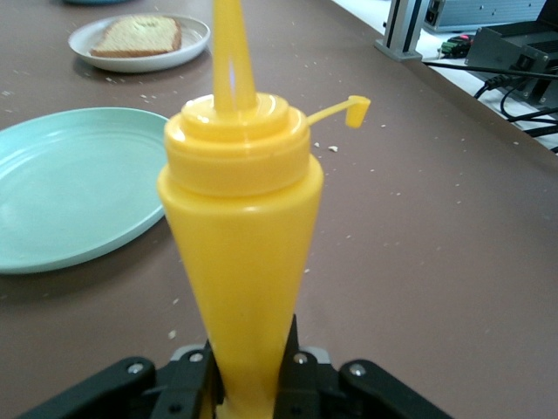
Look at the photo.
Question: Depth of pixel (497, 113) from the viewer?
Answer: Roughly 0.410 meters.

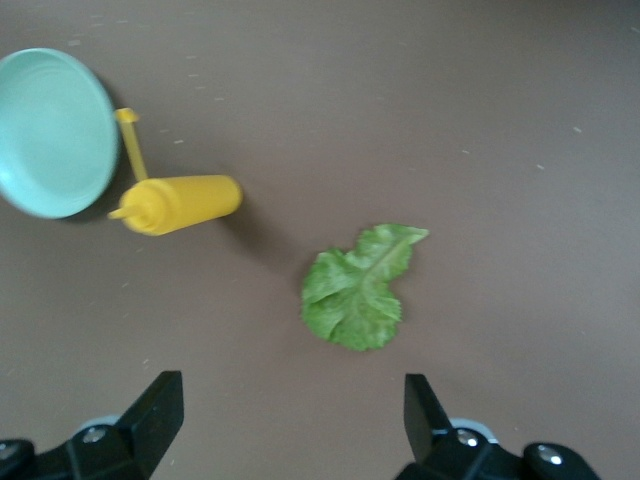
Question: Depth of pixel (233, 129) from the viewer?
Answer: Roughly 0.438 meters.

